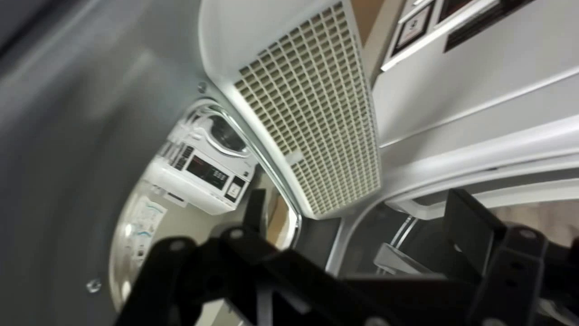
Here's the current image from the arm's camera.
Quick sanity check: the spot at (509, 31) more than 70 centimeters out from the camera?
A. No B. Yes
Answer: A
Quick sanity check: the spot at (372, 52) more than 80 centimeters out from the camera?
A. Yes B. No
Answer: A
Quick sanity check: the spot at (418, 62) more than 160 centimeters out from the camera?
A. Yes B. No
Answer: B
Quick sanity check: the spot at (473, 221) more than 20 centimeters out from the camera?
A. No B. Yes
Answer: A
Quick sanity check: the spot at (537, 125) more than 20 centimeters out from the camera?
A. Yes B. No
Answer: A
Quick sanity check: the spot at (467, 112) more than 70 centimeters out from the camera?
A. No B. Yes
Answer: A
